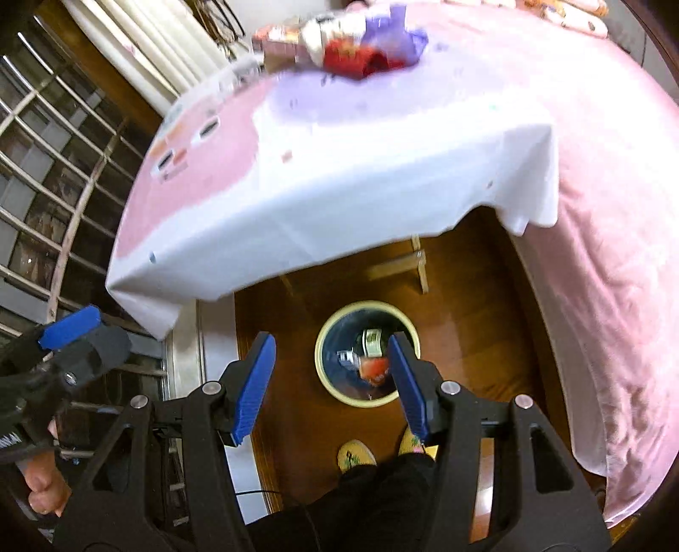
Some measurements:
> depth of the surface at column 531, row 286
That's 480 mm.
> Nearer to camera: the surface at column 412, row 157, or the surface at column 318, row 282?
It looks like the surface at column 412, row 157 is nearer.
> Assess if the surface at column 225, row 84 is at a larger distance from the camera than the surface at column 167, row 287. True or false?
True.
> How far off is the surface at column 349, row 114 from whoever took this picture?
It's 264 mm away.
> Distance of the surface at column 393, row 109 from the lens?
It's 245 mm away.
